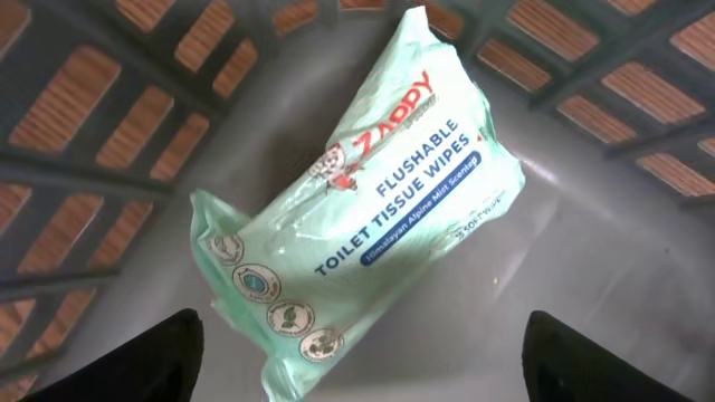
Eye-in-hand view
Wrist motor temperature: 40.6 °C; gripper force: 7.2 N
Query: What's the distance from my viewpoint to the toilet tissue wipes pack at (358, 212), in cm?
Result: 10.5 cm
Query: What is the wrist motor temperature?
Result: The wrist motor temperature is 40.6 °C.
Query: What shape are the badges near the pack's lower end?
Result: Round
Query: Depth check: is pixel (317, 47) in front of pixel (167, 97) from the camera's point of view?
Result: no
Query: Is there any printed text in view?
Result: Yes, there is printed text in view.
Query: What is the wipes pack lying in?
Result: It is lying at the bottom of a gray basket with slotted sides.
